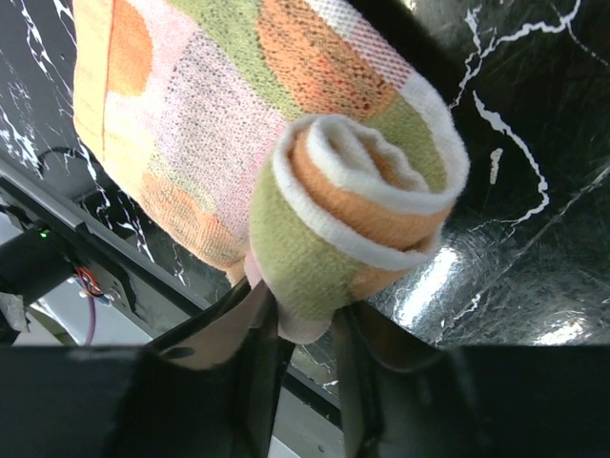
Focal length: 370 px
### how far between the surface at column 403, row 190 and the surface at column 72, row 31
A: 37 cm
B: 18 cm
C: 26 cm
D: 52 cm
B

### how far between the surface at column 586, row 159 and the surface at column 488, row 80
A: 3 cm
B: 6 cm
A

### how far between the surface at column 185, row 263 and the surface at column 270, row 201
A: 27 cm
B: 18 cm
B

